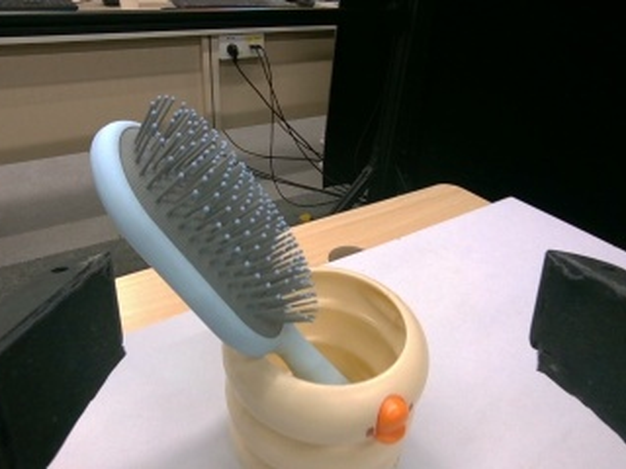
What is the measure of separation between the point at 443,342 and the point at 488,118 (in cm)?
103.3

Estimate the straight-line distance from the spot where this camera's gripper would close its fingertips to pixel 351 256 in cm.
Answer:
32.3

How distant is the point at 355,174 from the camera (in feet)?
5.442

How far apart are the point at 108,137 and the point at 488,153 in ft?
4.074

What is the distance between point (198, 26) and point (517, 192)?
0.928m

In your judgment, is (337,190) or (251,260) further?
(337,190)

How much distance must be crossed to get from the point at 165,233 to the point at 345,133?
1.466 meters

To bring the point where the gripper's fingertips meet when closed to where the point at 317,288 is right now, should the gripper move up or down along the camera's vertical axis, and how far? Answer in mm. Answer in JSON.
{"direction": "down", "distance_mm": 25}

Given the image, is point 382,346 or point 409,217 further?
point 409,217

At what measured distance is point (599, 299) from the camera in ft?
0.255

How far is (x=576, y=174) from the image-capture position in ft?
3.449

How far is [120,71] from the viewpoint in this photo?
54.37 inches

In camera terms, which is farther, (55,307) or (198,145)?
(198,145)

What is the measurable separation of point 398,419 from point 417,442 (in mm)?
107

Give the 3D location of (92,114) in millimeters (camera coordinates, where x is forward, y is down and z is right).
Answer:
(1397, -408, -747)

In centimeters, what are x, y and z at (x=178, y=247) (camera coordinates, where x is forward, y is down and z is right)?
(15.0, 0.5, -4.8)

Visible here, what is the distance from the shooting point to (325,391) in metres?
0.182

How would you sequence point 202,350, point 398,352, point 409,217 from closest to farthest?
point 398,352, point 202,350, point 409,217

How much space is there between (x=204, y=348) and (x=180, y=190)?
204 mm

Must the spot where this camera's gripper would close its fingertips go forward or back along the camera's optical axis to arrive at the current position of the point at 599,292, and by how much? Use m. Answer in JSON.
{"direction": "back", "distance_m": 0.036}

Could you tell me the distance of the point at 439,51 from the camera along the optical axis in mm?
1280

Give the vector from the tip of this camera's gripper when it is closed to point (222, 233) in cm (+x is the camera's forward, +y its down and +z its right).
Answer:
(4.3, -0.8, -3.8)

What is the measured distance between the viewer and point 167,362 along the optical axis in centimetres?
30.7

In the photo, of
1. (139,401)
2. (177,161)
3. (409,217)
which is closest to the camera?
(177,161)

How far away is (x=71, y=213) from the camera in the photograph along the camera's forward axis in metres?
1.726

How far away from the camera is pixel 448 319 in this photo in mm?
368

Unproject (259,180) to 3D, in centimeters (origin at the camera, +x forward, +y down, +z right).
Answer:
(206.5, -26.3, -26.5)
